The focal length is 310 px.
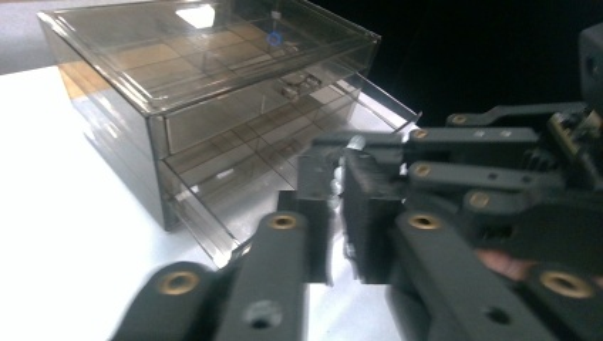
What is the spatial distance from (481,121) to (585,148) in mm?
42

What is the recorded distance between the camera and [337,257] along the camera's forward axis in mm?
243

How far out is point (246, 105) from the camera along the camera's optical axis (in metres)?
0.202

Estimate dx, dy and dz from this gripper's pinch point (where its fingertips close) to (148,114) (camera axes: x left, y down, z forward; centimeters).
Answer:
(8.6, -3.0, 4.1)

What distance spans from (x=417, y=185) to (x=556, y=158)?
0.069 m

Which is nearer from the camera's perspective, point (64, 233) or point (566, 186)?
point (566, 186)

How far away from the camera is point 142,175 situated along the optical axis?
19.7 cm

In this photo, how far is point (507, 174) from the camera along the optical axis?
10.6 centimetres

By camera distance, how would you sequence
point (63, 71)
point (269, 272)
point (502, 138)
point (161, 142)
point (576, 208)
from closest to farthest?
point (269, 272) → point (576, 208) → point (502, 138) → point (161, 142) → point (63, 71)

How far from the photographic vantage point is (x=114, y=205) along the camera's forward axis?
23.0 centimetres

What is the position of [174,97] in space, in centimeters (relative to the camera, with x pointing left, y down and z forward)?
(6.8, -3.9, 16.5)

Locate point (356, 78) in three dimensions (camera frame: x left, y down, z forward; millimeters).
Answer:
(-53, -90, 303)

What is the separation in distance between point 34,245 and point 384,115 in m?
0.305

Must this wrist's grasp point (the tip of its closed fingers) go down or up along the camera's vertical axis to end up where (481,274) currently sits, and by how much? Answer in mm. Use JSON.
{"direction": "down", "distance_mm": 17}

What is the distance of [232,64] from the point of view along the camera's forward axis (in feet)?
0.672

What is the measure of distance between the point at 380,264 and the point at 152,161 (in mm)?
142

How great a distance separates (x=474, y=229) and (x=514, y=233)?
13 mm

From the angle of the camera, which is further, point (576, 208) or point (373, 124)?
point (373, 124)

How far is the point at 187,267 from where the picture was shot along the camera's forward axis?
0.061 metres

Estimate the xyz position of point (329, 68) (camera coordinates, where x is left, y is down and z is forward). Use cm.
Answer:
(-2.3, -8.4, 25.3)

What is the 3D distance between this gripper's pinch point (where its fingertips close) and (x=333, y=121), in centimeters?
21.7

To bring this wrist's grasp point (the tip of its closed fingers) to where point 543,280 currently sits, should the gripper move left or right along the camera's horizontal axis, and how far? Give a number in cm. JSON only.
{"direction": "right", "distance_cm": 3.6}

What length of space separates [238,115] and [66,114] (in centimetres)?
19.7

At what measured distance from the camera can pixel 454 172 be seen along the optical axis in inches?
3.97

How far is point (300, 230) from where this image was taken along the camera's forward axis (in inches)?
2.75

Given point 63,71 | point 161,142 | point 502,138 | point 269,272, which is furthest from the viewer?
point 63,71
